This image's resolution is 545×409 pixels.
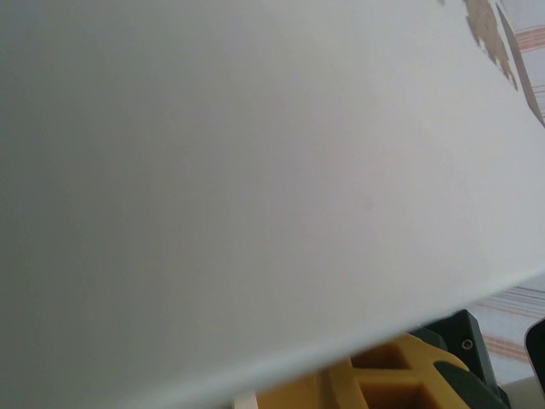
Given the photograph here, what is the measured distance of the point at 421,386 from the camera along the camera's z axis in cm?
5.5

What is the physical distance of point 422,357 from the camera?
2.52 inches

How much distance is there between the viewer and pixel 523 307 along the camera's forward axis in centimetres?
56.5

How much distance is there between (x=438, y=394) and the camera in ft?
0.175

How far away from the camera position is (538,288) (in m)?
0.547

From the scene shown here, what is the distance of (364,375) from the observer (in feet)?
0.194

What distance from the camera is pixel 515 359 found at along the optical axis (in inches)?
23.06

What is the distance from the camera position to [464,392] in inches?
2.15

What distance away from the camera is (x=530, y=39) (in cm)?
50.8
